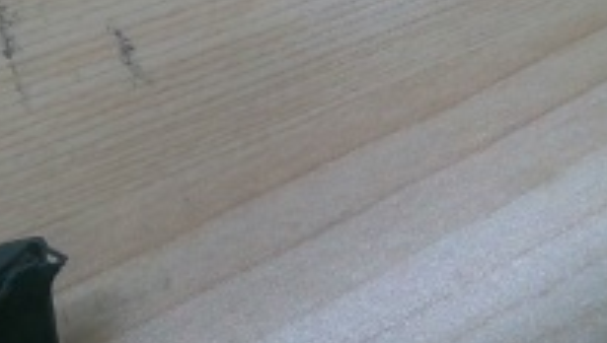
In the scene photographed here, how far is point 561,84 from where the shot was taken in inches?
4.91

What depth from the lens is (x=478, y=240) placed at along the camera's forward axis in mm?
107

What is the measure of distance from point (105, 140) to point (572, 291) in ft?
0.279

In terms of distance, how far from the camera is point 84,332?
99mm

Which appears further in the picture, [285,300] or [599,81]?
[599,81]

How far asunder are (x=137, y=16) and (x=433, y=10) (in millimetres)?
60

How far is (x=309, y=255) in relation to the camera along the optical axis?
0.106m

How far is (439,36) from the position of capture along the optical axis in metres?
0.131

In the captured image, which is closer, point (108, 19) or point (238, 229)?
point (238, 229)

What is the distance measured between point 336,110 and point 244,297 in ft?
0.130

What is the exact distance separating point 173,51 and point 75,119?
23 millimetres

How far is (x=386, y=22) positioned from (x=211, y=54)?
0.117 ft

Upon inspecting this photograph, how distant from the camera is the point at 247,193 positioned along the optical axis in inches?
4.41

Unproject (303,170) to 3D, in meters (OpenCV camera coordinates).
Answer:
(0.000, 0.000, 0.114)

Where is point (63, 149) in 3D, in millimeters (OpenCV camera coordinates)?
(-44, -4, 117)

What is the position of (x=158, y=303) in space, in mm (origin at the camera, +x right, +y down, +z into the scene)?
(-23, 21, 102)

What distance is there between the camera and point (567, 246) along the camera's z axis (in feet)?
0.351

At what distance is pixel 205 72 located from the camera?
0.126m

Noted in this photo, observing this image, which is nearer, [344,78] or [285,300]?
[285,300]

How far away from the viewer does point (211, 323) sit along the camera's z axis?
0.100 m

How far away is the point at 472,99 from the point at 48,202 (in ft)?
0.260
